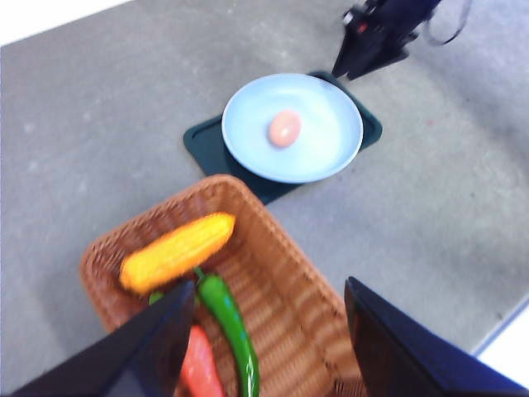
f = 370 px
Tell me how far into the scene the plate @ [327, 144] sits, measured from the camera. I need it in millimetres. 569 millimetres
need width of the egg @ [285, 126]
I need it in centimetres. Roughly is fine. 6 centimetres
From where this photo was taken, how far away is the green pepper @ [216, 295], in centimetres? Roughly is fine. 40 centimetres
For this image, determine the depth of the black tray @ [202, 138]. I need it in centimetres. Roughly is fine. 56 centimetres
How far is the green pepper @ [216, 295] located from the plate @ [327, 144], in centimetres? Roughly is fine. 29 centimetres
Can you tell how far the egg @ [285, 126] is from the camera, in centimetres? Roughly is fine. 55 centimetres
